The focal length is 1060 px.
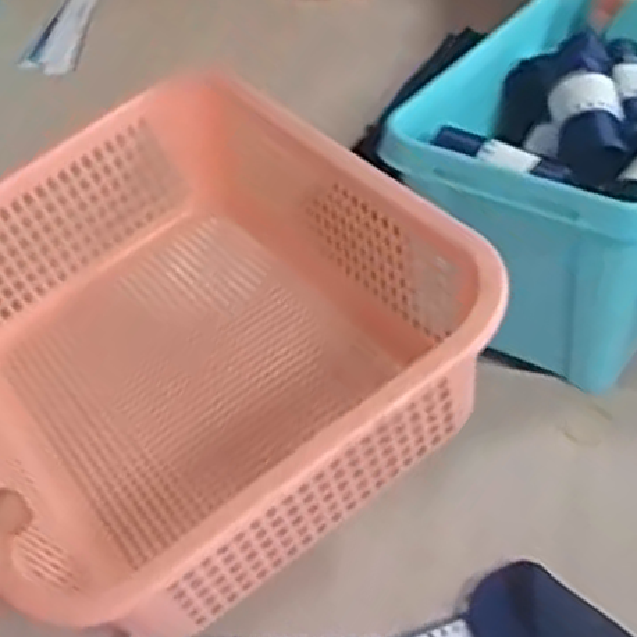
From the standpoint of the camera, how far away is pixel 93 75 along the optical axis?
3.715 feet

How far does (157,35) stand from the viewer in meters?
1.161

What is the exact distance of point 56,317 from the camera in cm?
78.7

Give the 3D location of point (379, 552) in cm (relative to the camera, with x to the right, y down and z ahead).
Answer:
(3.7, 14.3, 63.7)

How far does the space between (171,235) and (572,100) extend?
311 millimetres

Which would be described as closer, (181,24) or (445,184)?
(445,184)

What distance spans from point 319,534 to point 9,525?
16.0 cm

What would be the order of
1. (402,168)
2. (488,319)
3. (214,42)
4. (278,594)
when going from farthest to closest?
(214,42) > (402,168) > (278,594) > (488,319)

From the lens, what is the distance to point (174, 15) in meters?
1.193

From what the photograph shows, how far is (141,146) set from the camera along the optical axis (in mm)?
797

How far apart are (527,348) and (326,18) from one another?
604 mm

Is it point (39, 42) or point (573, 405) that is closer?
point (573, 405)

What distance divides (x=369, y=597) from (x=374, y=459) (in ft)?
0.353

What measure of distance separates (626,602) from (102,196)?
0.464 m

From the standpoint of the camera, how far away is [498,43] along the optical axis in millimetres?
780

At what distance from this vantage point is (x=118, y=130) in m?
0.783

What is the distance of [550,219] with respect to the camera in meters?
0.634

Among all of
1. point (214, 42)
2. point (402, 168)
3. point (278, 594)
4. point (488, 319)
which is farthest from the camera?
point (214, 42)

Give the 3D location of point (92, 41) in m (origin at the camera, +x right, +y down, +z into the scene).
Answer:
(-0.249, -0.305, 1.184)

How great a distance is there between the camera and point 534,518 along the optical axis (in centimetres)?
65.4

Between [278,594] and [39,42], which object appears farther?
[39,42]

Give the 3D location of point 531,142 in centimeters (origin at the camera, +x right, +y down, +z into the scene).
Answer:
(14.9, -12.3, 74.4)

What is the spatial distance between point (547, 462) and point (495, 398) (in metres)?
0.057
